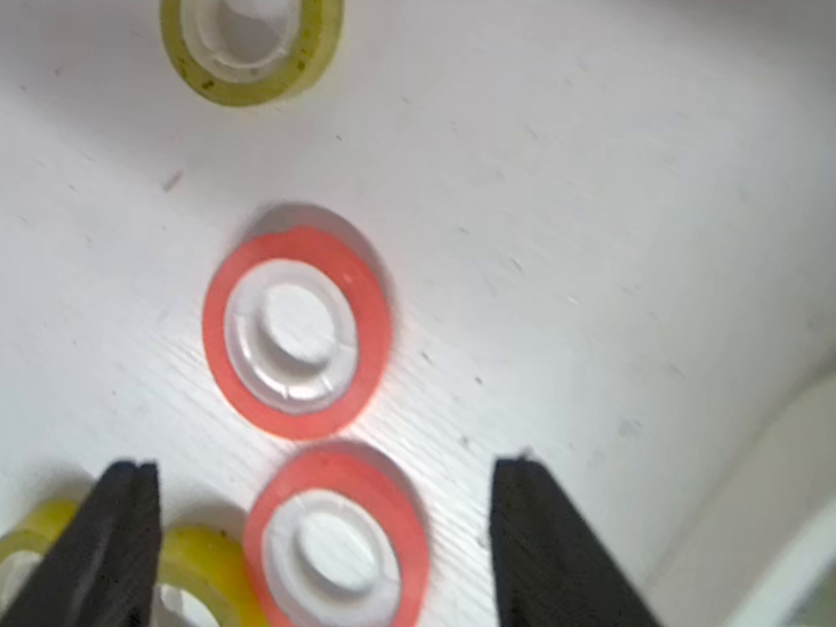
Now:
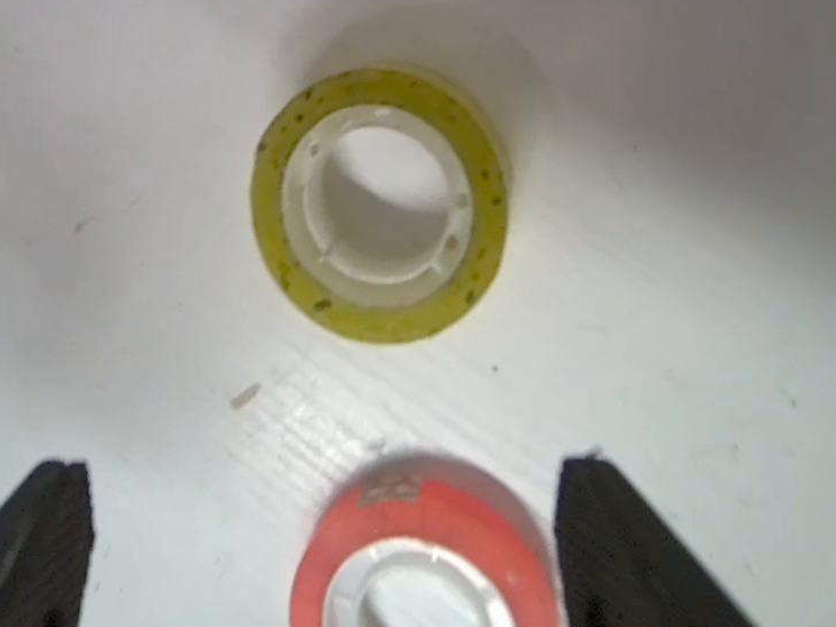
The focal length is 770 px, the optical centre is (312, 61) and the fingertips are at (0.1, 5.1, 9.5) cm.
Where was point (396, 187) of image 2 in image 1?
[264, 10]
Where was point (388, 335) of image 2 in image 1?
[249, 100]
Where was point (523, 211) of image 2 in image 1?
[350, 17]
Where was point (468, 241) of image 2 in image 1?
[297, 30]
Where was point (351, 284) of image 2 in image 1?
[227, 70]
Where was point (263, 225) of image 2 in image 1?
[167, 33]
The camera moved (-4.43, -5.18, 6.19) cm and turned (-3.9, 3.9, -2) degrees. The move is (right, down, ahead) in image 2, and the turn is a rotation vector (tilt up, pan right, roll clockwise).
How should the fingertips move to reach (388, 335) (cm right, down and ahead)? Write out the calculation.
Same point in image 1: (249, 100)
Lens distortion: small
Corrected for the turn = (249, 100) rotated by (3.9, -3.9, 2) degrees = (196, 44)
Parallax in y = 44 - 335 = -291 px
Pixels from centre = 44 - 61 = -17 px
Depth = (focal length × move down - pixels from centre × move ahead) / parallax = (770 × (-5.18) - (-17) × 6.19) / (-291) = (-3988.6 - (-105.23)) / (-291) = -3883.37 / (-291) = 13.3 cm
Right of the camera ≈ 1.3 cm
Down from the camera ≈ 4.4 cm
Offset = (right, down, depth) - fingertips = (1.3, 4.4, 13.3) - (0.1, 5.1, 9.5) = (1.2, -0.7, 3.8) cm
Would the fingertips close on that exact spot? no
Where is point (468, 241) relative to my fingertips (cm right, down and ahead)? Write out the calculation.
Same point in image 1: (297, 30)
Lens distortion: small
Corrected for the turn = (297, 30) rotated by (3.9, -3.9, 2) degrees = (246, -24)
Parallax in y = -24 - 241 = -265 px
Pixels from centre = -24 - 61 = -85 px
Depth = (focal length × move down - pixels from centre × move ahead) / parallax = (770 × (-5.18) - (-85) × 6.19) / (-265) = (-3988.6 - (-526.15)) / (-265) = -3462.45 / (-265) = 13.1 cm
Right of the camera ≈ 2.7 cm
Down from the camera ≈ 2.9 cm
Offset = (right, down, depth) - fingertips = (2.7, 2.9, 13.1) - (0.1, 5.1, 9.5) = (2.6, -2.2, 3.6) cm
Would the fingertips close on that exact spot? no
